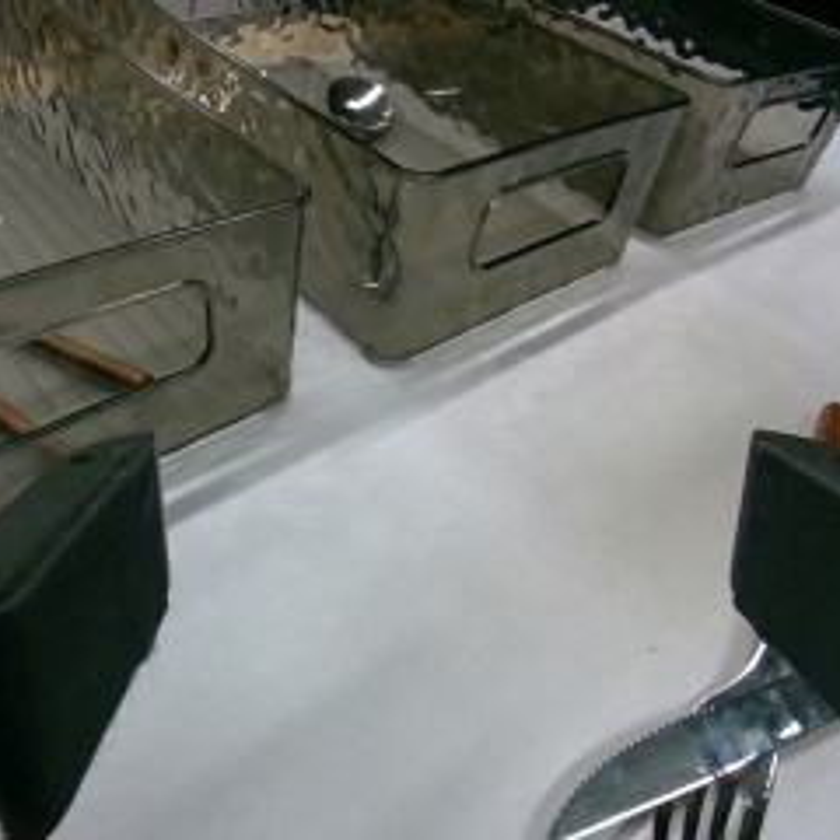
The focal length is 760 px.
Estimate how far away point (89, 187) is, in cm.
32.9
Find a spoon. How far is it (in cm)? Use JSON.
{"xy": [358, 99], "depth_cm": 39.7}
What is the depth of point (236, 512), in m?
0.222
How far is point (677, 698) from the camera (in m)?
0.197
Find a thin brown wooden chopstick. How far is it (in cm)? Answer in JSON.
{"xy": [78, 355], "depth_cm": 24.9}
